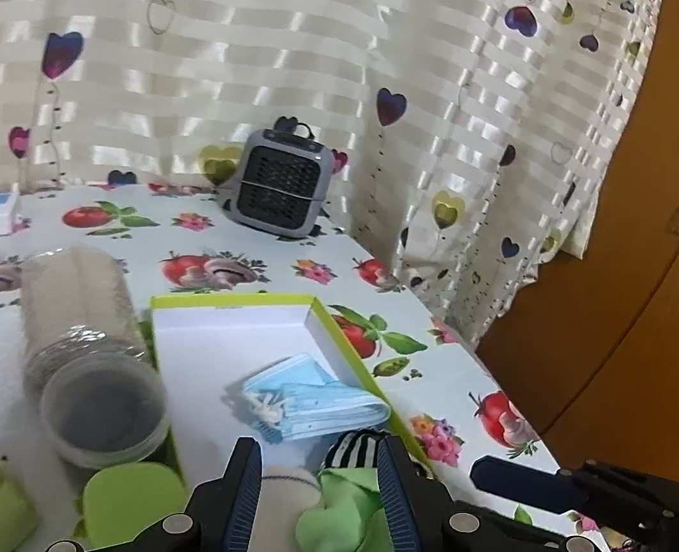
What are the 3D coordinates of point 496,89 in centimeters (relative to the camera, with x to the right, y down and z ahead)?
(28.9, -35.6, 63.6)

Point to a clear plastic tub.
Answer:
[102,404]

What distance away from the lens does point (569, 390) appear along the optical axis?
87.4cm

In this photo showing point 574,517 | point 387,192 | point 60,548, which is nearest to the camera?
point 60,548

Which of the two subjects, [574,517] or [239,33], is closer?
[574,517]

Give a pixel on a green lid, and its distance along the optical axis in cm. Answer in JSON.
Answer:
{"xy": [131, 501], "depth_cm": 12.6}

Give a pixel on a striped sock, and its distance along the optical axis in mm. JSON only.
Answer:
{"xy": [356, 446], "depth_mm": 234}

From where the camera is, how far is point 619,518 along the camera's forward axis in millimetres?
126

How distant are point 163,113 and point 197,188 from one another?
0.141m

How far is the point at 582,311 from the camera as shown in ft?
2.843

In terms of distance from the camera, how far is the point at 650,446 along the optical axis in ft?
2.194

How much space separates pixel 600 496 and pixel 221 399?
246 mm

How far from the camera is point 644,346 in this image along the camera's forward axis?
0.725 metres

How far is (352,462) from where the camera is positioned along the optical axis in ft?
0.727

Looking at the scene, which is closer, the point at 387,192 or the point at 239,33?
the point at 239,33

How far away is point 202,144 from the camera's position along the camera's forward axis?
54.9cm

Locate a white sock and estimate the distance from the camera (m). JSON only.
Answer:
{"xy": [278, 545], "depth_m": 0.142}

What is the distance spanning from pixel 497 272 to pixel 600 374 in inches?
14.69

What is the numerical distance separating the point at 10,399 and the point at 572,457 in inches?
44.90

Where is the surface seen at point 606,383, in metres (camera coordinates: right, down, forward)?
(0.671, 0.233, 0.796)

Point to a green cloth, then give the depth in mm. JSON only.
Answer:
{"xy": [343, 526], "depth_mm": 160}

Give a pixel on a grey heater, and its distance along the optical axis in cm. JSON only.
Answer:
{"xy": [281, 186], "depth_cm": 49.3}

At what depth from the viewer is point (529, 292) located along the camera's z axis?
0.983 metres
